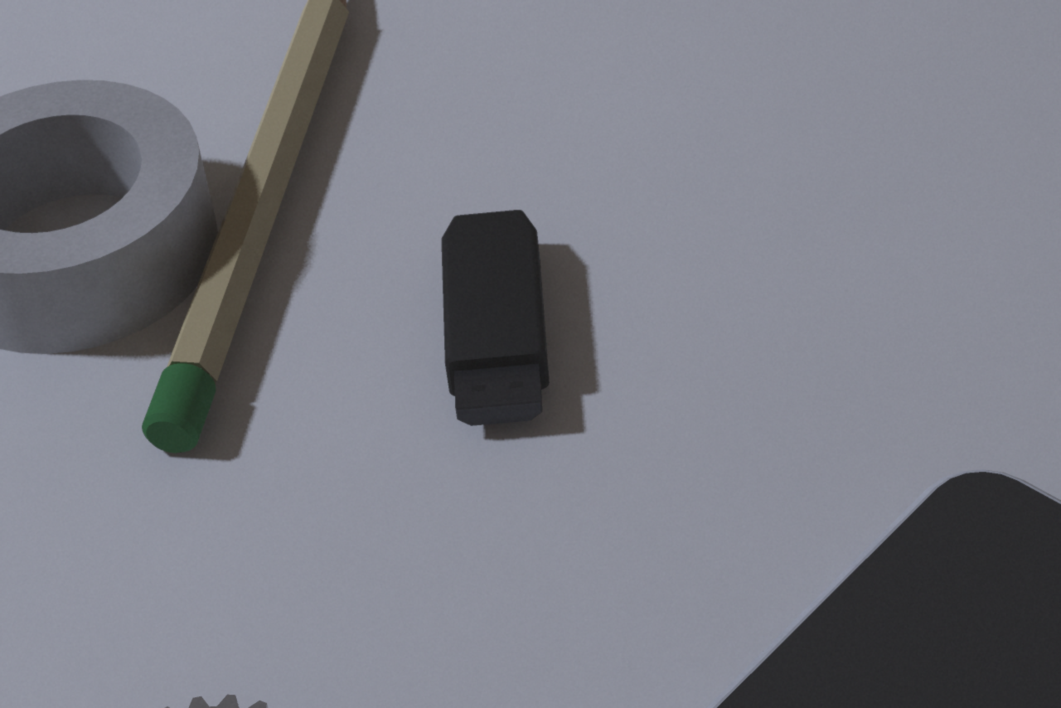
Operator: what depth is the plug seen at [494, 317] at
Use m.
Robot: 0.386
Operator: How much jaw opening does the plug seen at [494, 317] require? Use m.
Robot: 0.017
